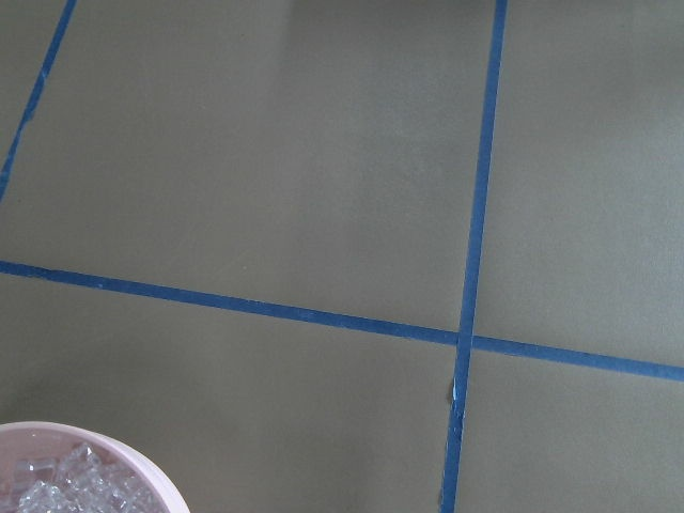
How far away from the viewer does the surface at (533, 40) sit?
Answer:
Measured from the camera, the surface at (533, 40) is 43.2 centimeters away.
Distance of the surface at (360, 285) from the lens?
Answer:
The z-distance from the camera to the surface at (360, 285) is 38.3 centimeters.
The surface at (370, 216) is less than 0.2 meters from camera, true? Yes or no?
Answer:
No
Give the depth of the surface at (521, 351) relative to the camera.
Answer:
Seen from the camera, the surface at (521, 351) lies at a depth of 36.4 centimeters.
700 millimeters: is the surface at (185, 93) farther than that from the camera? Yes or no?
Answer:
No
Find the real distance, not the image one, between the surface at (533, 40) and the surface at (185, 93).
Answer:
The surface at (533, 40) and the surface at (185, 93) are 30.9 centimeters apart.
